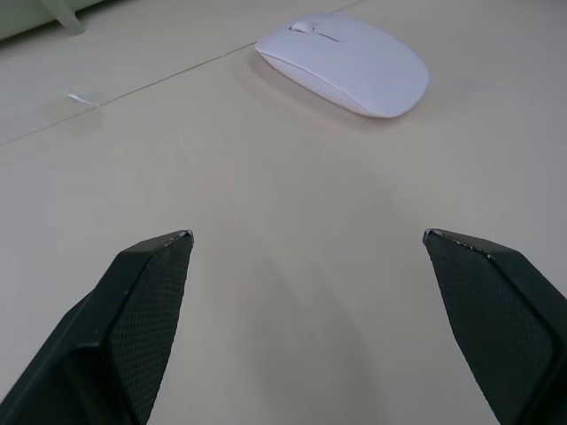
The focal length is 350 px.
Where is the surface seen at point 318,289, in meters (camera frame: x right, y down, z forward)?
(0.015, 0.035, 0.155)

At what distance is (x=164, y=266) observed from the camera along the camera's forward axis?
0.260ft

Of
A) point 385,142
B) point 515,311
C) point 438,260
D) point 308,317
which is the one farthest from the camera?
point 385,142

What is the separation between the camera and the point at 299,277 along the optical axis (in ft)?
0.529

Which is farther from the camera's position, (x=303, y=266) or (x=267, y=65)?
(x=267, y=65)

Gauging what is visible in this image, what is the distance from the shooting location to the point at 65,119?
0.264 m

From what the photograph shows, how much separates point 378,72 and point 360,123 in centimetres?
3.6

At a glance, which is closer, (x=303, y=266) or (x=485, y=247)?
(x=485, y=247)

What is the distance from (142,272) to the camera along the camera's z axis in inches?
2.66

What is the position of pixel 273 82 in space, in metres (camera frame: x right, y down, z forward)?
(-0.008, -0.095, 0.258)

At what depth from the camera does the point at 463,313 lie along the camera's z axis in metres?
0.080

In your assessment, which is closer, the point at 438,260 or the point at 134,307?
the point at 134,307

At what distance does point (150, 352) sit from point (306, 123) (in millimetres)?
188

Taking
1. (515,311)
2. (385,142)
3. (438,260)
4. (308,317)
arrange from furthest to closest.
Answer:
(385,142)
(308,317)
(438,260)
(515,311)

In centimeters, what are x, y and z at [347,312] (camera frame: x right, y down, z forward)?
(2.6, 4.1, 14.1)

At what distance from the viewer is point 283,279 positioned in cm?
16.1

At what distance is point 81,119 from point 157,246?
0.782 ft

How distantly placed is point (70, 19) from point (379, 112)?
0.259 meters

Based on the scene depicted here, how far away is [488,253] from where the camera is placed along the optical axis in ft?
0.239

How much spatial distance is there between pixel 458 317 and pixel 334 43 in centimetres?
20.9

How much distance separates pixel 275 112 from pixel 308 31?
6.4 cm

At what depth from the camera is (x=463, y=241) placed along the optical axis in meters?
0.083

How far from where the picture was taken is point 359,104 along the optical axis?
21.1 cm
